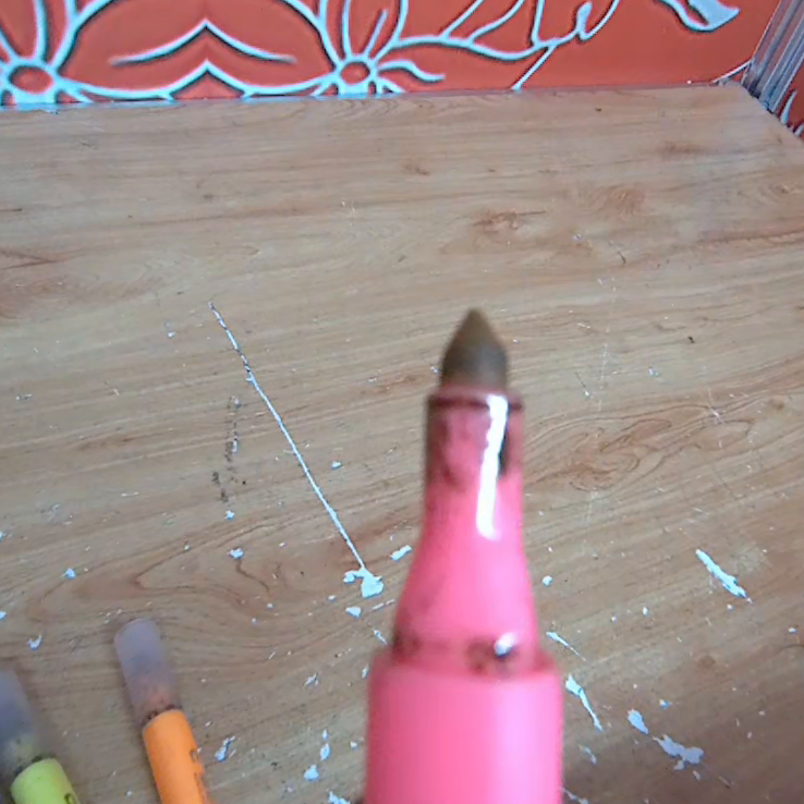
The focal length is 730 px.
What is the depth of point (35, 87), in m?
0.493
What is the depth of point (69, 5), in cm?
47.1
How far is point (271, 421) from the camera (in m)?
0.360
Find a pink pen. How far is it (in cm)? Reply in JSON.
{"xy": [464, 705], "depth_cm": 5.3}
